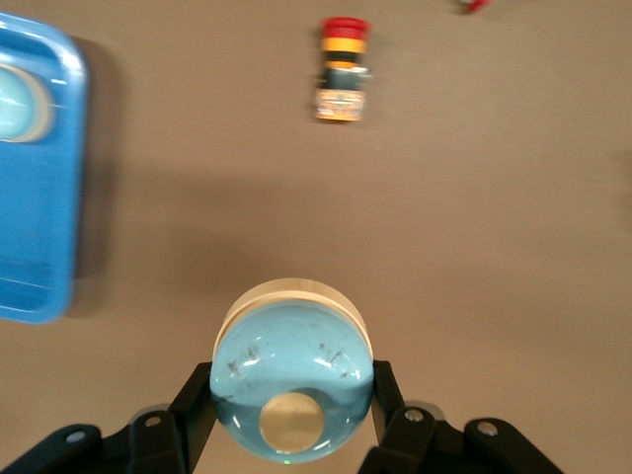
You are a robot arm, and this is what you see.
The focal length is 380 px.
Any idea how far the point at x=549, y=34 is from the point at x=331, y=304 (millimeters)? 326 mm.
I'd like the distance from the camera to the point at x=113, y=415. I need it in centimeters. 41.4 cm.
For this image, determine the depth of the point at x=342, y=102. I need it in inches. 12.1 in.
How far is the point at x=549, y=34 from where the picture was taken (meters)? 0.317 m.
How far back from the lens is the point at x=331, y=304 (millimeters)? 137 mm.
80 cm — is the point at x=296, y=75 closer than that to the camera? Yep.
